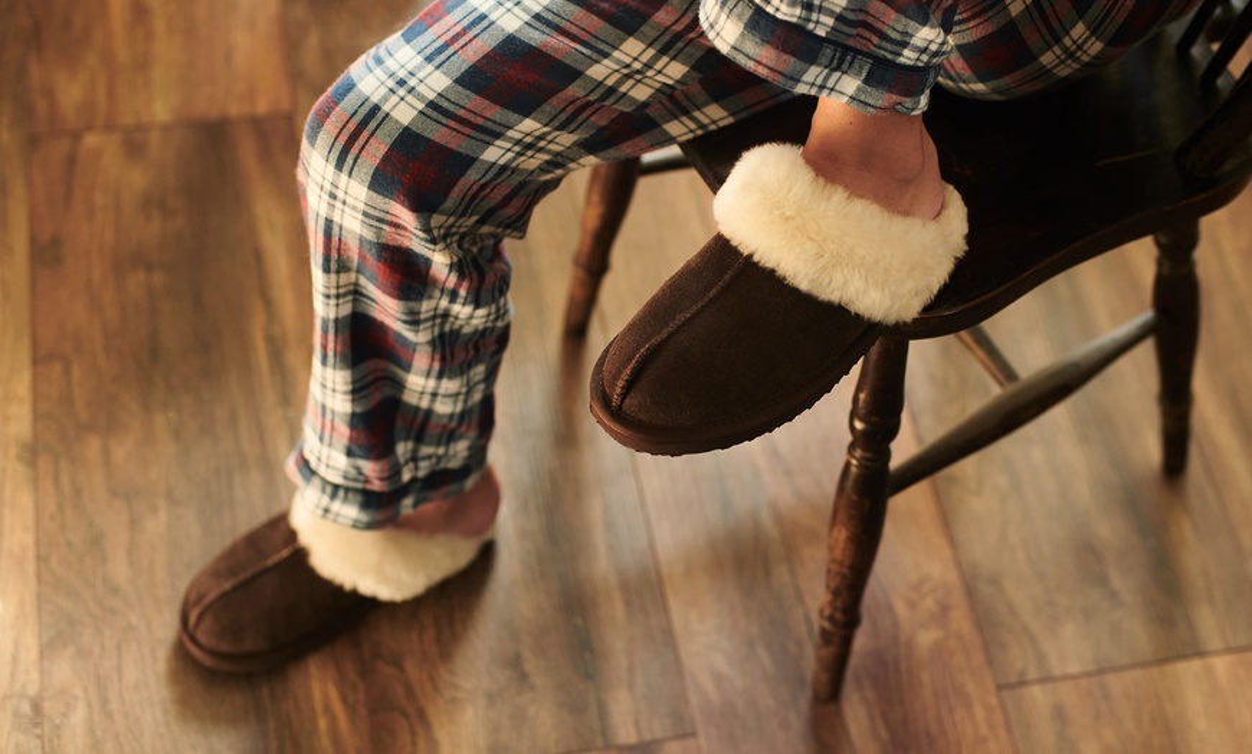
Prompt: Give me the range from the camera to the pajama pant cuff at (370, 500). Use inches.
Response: 64 inches

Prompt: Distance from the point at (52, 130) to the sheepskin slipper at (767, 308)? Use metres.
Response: 1.08 metres

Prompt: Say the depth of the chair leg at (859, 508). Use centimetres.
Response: 155 centimetres

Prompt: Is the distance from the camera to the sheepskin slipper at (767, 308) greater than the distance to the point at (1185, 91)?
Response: no

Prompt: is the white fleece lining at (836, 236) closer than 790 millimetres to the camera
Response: no

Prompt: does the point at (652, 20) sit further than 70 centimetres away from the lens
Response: yes

